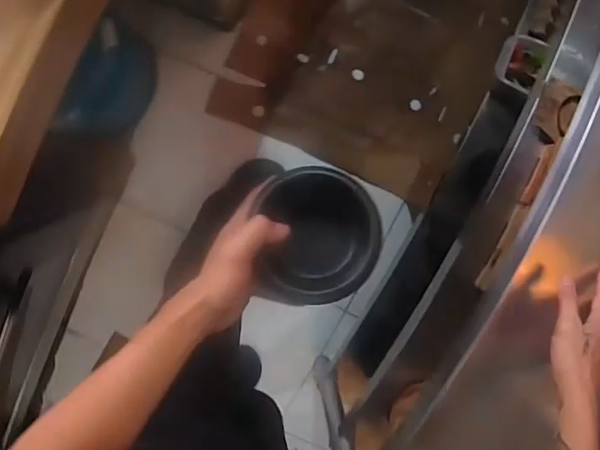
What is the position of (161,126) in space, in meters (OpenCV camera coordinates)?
(-0.348, -0.254, 1.288)

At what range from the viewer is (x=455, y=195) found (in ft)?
3.56

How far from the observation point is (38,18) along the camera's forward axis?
1.278ft

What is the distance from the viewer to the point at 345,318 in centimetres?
134.4

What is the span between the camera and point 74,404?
392 mm

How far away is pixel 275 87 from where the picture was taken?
1.28 metres

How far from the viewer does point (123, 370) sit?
0.42 metres

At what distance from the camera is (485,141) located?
43.42 inches

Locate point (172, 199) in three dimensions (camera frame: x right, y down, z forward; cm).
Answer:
(-32.1, -6.6, 130.2)

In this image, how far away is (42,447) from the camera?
359 mm

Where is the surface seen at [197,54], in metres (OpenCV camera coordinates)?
(-0.245, -0.428, 1.243)

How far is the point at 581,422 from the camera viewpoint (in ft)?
1.47
